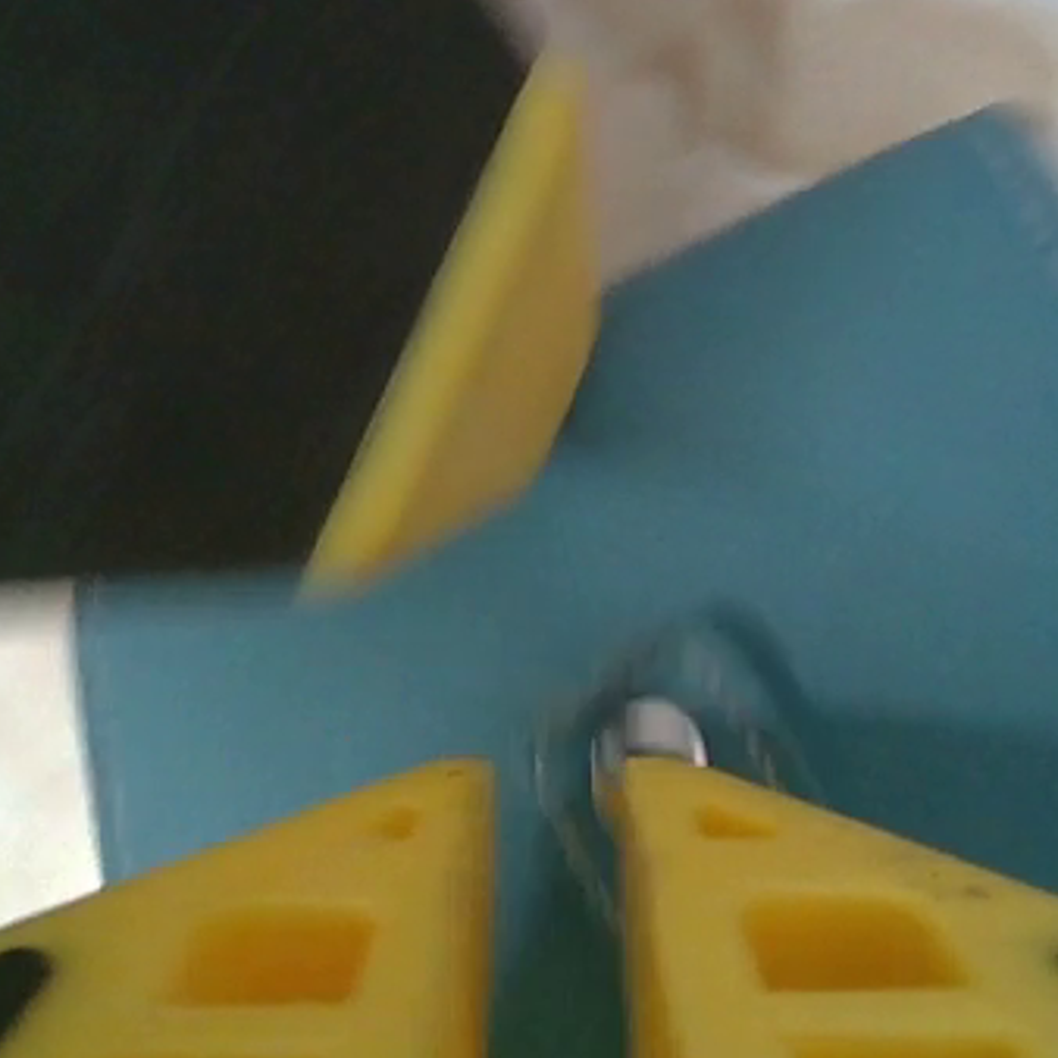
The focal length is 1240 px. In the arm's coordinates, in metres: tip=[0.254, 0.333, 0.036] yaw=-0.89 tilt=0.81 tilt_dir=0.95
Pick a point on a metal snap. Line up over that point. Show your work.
Metal snap: at (646, 734)
Spot straight below the gripper: (611, 811)
Error right in the image ≈ 0.004 m
Error up in the image ≈ 0.007 m
Image right, in the arm's axes = (cos(yaw), sin(yaw)) = (cos(-0.89), sin(-0.89)) = (0.629, -0.777)
Image up, in the arm's axes = (-sin(yaw), cos(yaw)) = (0.777, 0.629)
Move = error right * image right + error up * image up = 0.004 * (0.629, -0.777) + 0.007 * (0.777, 0.629) = (0.008, 0.001) m
Target = tip + move = (0.254, 0.333) + (0.008, 0.001) = (0.262, 0.334) m
Distance to move = sqrt(0.008^2 + 0.001^2) = 0.008 m
Lined up before moving (within 0.02 m)? 0.008 < 0.02, so yes
